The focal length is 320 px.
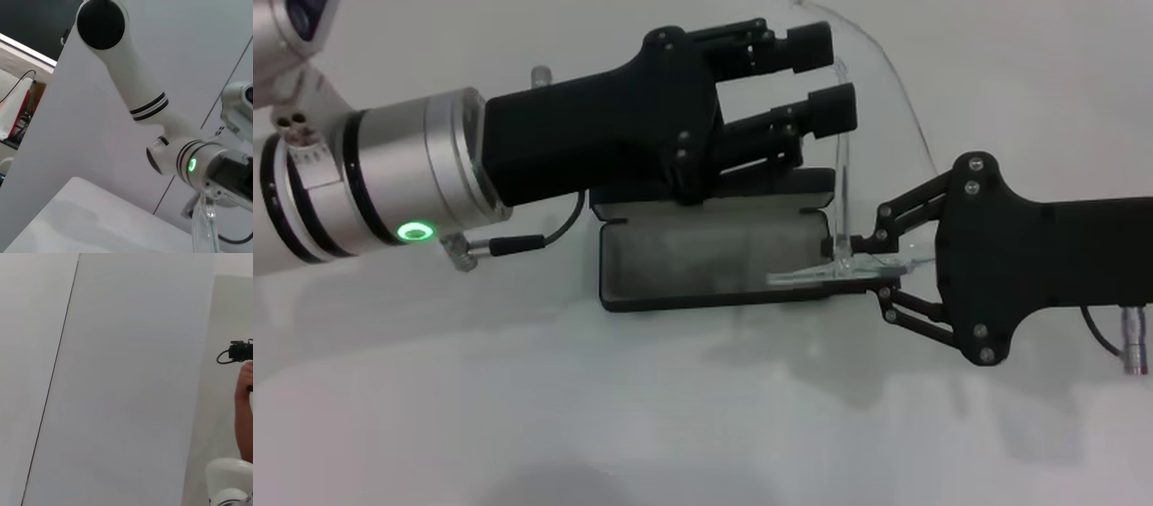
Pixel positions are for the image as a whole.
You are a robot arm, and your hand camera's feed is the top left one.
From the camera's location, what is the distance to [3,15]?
3587 millimetres

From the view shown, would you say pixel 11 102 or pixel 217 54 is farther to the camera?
pixel 11 102

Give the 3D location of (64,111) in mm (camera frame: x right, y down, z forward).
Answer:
(-139, -33, 715)

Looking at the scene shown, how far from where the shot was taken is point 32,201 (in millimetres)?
756

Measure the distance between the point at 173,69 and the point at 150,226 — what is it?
0.33 metres

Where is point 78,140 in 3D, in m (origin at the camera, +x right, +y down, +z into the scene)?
(-0.109, 0.033, 0.722)

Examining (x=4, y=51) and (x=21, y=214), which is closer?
(x=21, y=214)

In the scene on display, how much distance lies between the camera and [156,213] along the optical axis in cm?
73.4

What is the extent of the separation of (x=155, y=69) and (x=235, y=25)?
0.595ft

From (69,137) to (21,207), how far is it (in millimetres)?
207

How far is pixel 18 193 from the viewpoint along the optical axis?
0.76m

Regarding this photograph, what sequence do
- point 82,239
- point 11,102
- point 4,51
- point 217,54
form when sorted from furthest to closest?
point 4,51
point 11,102
point 217,54
point 82,239

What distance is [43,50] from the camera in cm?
363.9

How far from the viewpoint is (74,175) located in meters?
0.74

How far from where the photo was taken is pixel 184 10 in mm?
650

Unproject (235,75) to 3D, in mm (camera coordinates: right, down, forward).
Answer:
(226, -106, 663)

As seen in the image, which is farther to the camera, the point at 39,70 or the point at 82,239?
the point at 39,70

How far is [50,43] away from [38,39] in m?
0.15

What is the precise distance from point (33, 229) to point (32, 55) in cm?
346.2

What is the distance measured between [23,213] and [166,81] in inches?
17.79

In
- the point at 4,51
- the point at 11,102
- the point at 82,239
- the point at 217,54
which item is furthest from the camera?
the point at 4,51

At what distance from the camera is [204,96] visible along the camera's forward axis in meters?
0.67

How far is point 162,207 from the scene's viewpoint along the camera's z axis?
0.73 meters
